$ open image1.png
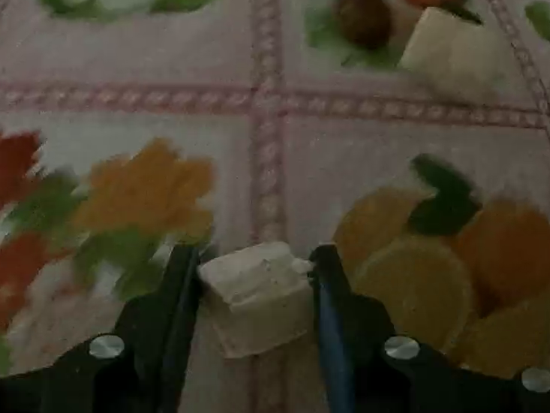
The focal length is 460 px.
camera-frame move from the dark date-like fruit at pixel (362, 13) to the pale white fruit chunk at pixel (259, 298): 4.1 cm to the left, 8.4 cm down and 6.7 cm back
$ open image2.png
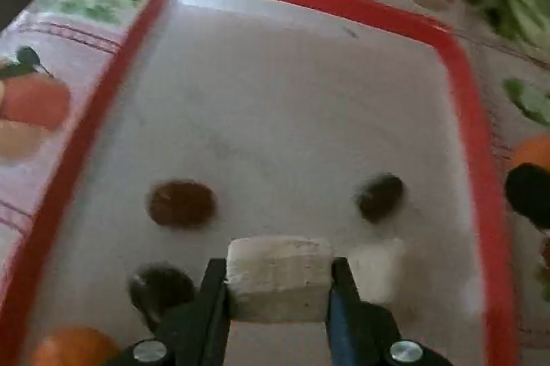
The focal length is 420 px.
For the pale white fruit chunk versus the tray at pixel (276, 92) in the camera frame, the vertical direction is down.
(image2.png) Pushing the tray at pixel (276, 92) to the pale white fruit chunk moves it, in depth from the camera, closer
